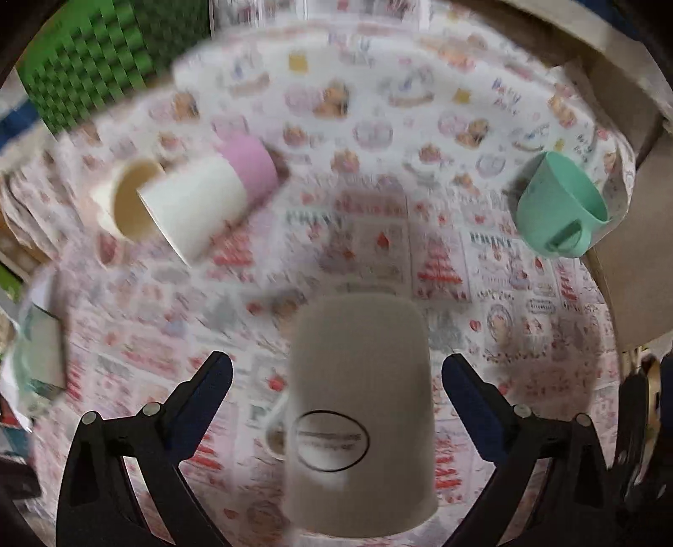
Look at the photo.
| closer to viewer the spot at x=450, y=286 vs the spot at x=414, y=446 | spot at x=414, y=446 |
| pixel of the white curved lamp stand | white curved lamp stand not found |
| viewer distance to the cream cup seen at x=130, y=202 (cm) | 17.7 |
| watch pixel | not found |
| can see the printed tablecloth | true |
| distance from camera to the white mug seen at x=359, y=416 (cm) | 9.3 |
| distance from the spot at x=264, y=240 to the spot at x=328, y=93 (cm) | 13.7 |
